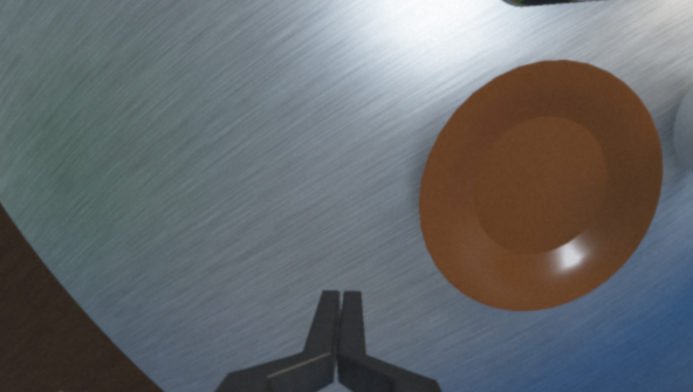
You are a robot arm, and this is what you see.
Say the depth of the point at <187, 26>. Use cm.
25.7 cm.

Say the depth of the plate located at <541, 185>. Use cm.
28.4 cm.

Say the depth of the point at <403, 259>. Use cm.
31.4 cm.

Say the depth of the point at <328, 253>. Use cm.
31.4 cm.

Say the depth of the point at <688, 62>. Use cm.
24.4 cm.

